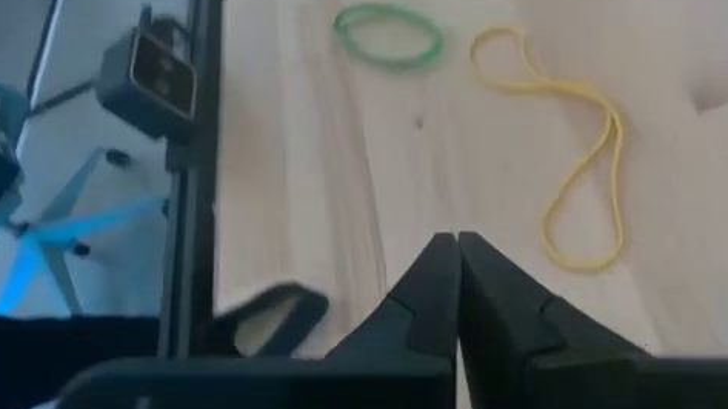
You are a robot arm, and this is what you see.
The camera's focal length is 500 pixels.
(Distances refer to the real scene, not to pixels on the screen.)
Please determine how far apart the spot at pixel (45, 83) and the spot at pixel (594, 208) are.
97.7 inches
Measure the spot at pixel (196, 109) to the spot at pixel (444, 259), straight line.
10.0 inches
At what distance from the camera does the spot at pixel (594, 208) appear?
7.4 inches
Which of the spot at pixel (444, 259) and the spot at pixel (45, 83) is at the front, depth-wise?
The spot at pixel (444, 259)
